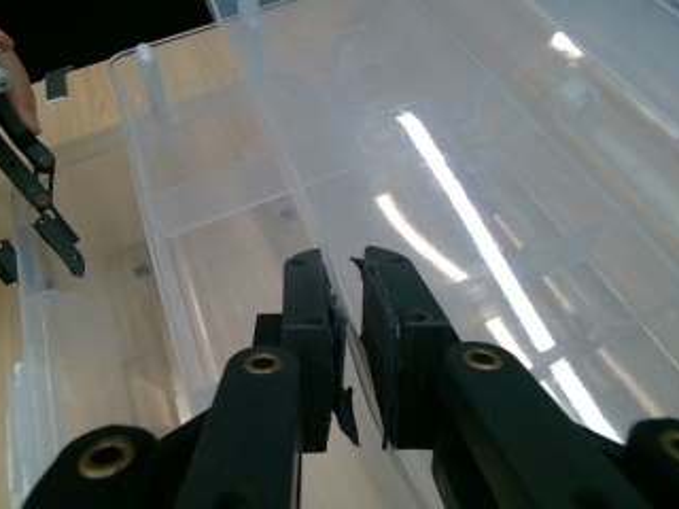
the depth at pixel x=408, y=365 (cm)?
7.5 centimeters
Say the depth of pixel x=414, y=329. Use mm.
73 millimeters
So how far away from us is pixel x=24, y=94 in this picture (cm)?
23.5 centimeters
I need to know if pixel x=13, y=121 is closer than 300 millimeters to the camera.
Yes
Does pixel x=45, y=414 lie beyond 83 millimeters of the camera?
Yes
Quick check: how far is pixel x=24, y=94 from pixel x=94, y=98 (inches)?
9.3 inches
